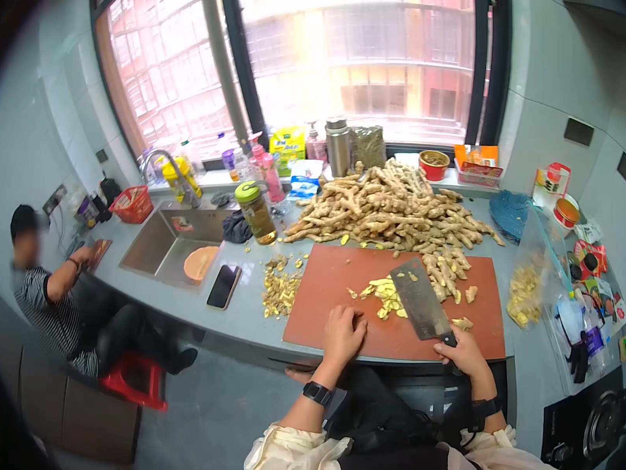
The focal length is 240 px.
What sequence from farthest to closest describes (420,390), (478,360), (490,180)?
(420,390), (490,180), (478,360)

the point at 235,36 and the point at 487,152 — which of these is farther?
the point at 487,152

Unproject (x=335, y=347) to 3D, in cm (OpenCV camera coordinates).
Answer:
(4.2, 22.9, 44.9)

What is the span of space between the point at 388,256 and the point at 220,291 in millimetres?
490

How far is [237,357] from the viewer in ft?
4.28

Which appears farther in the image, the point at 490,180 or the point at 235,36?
the point at 490,180

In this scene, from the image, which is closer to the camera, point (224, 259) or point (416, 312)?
point (416, 312)

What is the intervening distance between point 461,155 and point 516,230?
353 millimetres

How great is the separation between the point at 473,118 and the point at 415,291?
2.273ft

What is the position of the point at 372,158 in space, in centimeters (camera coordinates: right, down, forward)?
(21.5, -28.1, 83.4)

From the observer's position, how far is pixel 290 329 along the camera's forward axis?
1.803 feet

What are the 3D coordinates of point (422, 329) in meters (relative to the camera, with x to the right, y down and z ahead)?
(0.232, 0.207, 0.453)

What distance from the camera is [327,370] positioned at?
420 millimetres

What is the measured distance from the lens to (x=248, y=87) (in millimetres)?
782

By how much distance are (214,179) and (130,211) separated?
0.48 metres

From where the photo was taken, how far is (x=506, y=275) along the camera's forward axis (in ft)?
1.63

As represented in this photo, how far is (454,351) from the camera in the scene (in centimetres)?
37.7

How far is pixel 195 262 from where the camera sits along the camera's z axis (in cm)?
100.0

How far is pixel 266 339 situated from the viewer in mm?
544

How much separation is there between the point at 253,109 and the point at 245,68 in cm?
18.0

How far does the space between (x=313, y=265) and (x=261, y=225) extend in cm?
19.8

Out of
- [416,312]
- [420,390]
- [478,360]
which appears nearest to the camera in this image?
[478,360]

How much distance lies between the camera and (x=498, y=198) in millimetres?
667
